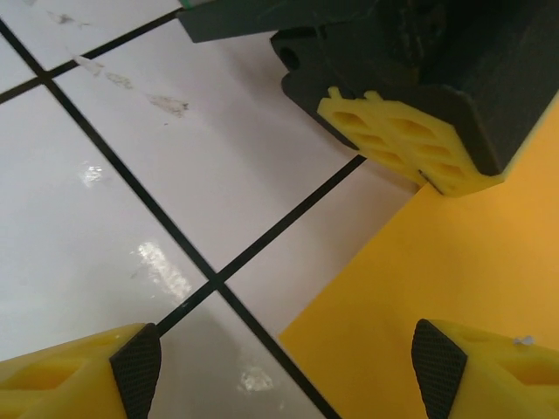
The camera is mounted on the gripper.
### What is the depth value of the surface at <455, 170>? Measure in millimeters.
97 mm

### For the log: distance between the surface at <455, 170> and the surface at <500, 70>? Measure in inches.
1.5 in

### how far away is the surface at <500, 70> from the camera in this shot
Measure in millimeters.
62 mm

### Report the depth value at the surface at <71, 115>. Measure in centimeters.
12.6 cm

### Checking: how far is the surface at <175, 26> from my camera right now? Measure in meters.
0.146 m

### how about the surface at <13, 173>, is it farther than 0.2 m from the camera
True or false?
false

